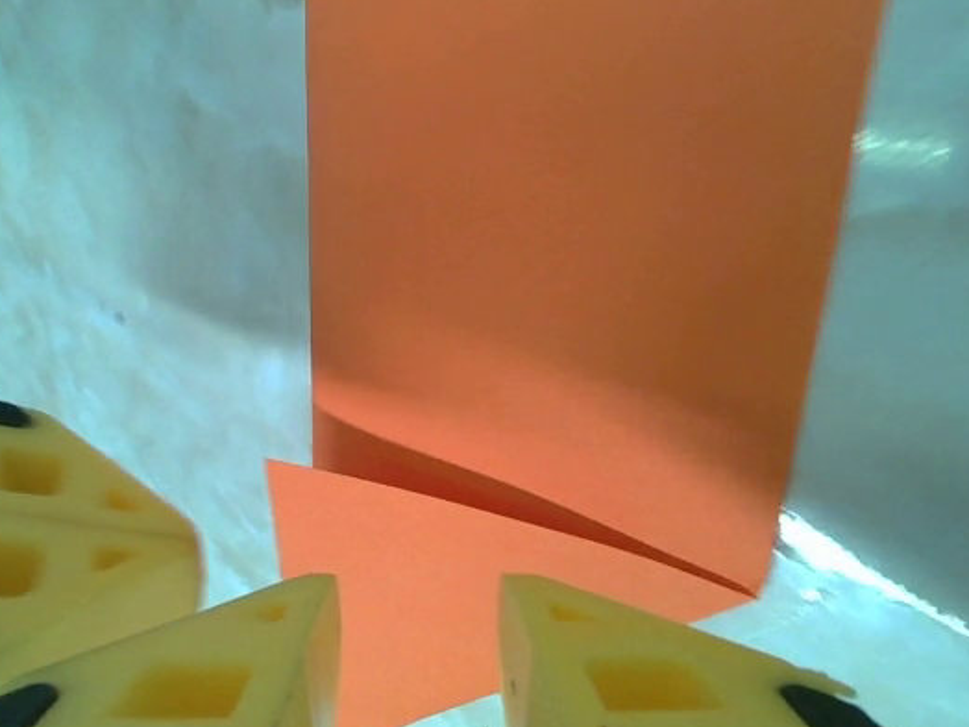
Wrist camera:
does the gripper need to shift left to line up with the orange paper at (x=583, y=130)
No.
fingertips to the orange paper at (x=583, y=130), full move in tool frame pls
2.6 centimeters right, 5.1 centimeters up and 4.9 centimeters forward.
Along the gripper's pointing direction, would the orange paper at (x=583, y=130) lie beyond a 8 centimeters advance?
No.
